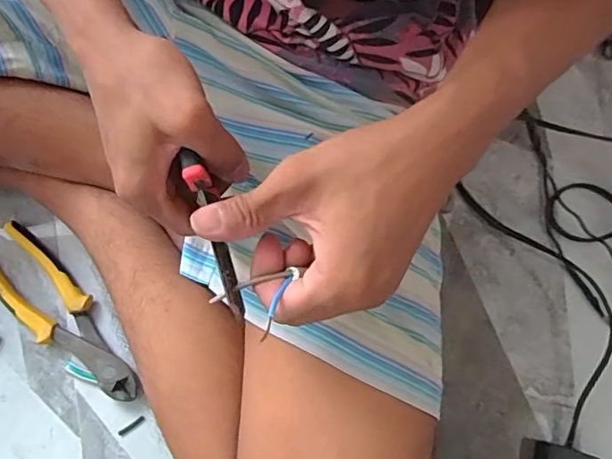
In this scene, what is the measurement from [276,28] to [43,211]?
11.49 inches

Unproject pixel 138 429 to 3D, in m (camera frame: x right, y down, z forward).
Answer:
(-0.146, 0.172, 0.421)

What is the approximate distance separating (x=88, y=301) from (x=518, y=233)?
1.315 ft

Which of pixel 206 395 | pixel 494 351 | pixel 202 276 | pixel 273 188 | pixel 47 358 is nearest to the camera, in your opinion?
pixel 273 188

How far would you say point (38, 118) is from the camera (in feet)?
1.229

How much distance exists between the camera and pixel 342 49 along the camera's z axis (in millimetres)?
343

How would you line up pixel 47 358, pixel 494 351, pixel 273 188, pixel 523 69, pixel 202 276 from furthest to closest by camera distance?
pixel 494 351 > pixel 47 358 > pixel 202 276 > pixel 523 69 > pixel 273 188

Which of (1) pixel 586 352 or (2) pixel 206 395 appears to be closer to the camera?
(2) pixel 206 395

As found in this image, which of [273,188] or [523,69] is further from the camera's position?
[523,69]

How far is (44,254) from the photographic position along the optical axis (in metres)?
0.435

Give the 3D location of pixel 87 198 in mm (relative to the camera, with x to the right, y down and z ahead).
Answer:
(-188, -27, 410)

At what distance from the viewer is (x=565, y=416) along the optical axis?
46.7cm

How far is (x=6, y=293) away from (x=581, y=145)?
0.563 meters

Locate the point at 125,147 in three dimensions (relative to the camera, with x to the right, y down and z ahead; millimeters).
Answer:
(-95, -43, 253)

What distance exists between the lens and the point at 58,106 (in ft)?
1.258

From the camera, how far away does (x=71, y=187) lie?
414mm

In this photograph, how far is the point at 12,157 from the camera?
1.257 ft

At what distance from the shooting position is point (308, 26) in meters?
0.332

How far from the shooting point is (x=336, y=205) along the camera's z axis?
0.779ft

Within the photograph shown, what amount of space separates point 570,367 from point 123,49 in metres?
0.447

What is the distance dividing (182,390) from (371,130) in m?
0.212

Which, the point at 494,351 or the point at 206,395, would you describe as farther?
the point at 494,351

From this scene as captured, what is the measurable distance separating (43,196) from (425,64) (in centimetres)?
33.2
